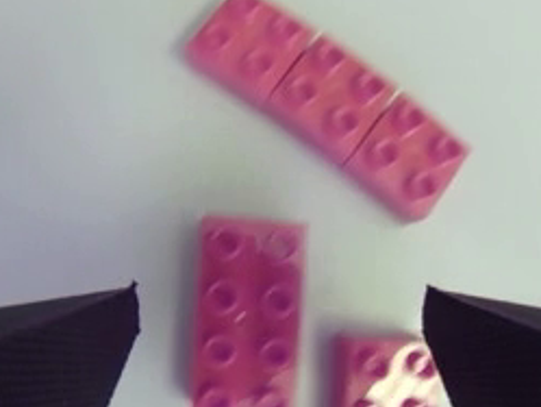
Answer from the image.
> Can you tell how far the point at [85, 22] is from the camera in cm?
16.7
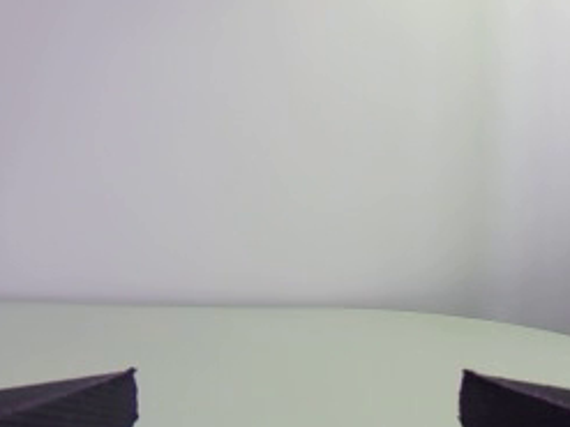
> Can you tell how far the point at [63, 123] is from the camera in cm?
74.7
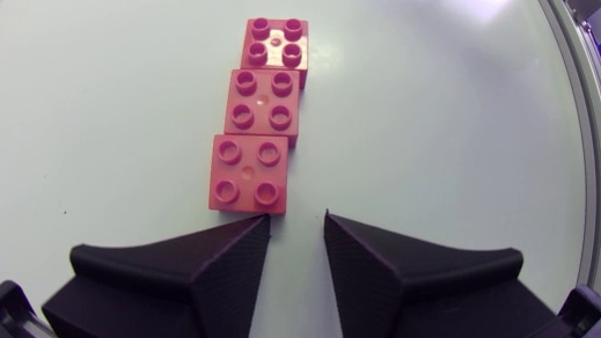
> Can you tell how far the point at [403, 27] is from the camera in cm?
14.4
